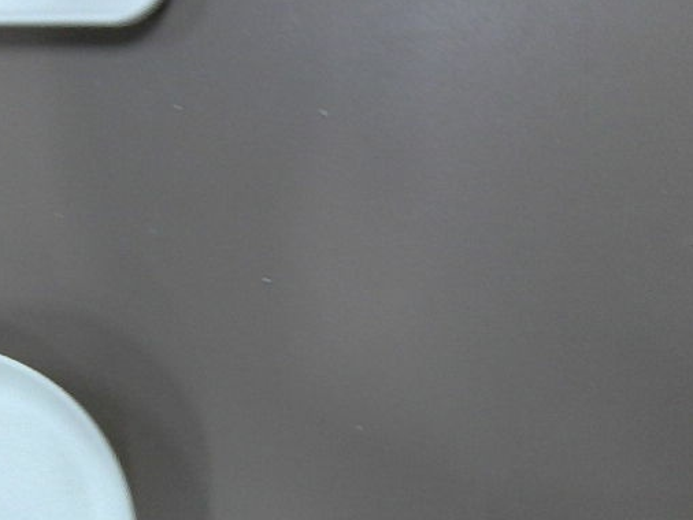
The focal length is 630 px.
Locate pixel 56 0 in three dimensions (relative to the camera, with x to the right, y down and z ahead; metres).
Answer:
(-0.156, -0.140, 0.337)

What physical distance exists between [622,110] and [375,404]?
201mm

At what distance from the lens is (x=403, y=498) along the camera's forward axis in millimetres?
340

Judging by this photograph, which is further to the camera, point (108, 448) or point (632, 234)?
point (632, 234)

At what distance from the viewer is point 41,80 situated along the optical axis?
344 mm

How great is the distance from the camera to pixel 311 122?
341 mm

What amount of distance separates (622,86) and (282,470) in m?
0.271

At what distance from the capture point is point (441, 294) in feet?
1.115

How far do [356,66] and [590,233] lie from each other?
0.498 feet

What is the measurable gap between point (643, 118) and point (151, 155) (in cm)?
26.1

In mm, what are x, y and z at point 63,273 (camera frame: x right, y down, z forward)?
(-156, 7, 343)

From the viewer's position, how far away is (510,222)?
0.339m

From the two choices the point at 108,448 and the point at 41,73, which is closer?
the point at 108,448

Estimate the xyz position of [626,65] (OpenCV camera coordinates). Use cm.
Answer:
(14.5, -10.1, 33.9)

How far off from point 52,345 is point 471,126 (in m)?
0.257

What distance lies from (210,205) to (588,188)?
0.201 metres

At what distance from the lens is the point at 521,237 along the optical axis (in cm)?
33.9

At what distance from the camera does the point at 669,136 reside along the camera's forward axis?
0.338 metres

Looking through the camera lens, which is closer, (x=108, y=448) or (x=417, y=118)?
(x=108, y=448)

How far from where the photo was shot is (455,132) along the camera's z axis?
340 mm

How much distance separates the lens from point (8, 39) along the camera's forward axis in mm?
344
